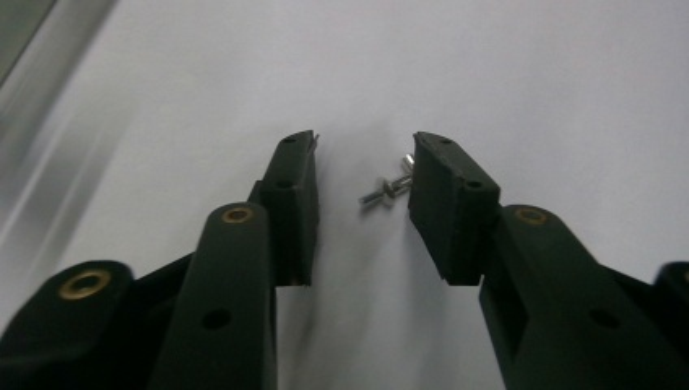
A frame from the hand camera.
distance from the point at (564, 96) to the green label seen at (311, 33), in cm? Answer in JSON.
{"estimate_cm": null}

Please tell me the depth of the point at (394, 291) as seen from the camera. [cm] Answer in JSON.
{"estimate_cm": 11.1}

how much further back is the point at (371, 213) compared to the point at (291, 218)
[cm] Answer in JSON.
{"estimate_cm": 3.6}

Find a small silver screw and give the pixel. Answer in JSON.
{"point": [389, 189]}

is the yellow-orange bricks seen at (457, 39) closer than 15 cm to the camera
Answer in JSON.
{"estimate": null}

